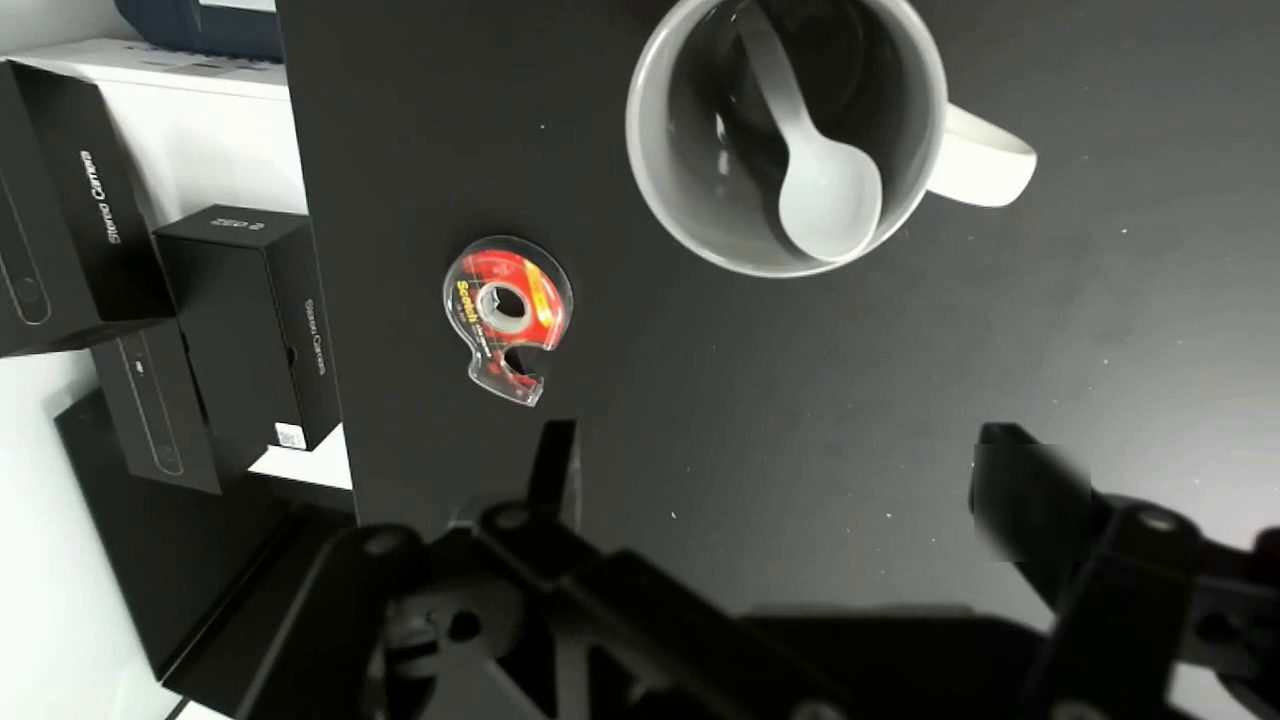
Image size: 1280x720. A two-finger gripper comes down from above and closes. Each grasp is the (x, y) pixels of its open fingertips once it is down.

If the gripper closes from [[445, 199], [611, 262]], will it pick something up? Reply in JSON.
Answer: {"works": false, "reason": "slips"}

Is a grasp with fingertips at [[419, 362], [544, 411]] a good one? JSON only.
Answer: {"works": false, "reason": "slips"}

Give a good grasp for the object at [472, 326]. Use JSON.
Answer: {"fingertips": [[433, 279], [580, 347]]}

